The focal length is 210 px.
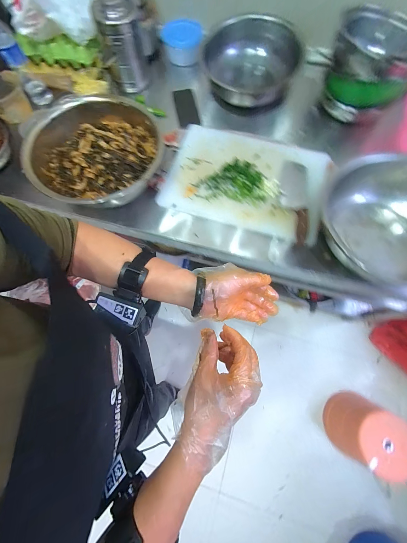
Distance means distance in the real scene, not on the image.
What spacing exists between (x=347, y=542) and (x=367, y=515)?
6.28 inches

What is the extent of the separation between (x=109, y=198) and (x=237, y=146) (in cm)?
41.8

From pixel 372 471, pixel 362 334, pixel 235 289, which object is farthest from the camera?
pixel 362 334

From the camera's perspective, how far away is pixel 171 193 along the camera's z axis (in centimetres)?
62.6

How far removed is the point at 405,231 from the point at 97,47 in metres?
1.13

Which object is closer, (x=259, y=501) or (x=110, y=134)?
(x=110, y=134)

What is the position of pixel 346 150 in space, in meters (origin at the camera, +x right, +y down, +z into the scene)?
(0.503, -0.428, 0.733)

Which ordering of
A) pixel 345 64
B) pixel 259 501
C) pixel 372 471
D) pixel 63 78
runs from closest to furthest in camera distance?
pixel 345 64 → pixel 63 78 → pixel 372 471 → pixel 259 501

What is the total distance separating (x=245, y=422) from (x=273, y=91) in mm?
1500

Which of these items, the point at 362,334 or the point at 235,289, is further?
the point at 362,334

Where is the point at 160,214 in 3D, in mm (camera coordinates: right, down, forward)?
(-129, -172, 636)

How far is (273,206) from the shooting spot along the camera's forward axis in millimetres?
589

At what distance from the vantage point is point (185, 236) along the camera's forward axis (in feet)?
1.93

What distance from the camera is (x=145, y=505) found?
0.22 m

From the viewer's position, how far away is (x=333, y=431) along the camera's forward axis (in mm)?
1055

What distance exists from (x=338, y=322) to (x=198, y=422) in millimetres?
1420

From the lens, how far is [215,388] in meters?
0.23

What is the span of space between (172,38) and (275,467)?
2011 mm

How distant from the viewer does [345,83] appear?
584 mm

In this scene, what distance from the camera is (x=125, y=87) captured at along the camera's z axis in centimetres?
77.6

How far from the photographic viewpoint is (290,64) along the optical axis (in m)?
0.73

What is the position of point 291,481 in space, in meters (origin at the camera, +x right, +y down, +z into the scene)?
(0.459, 1.090, 1.117)
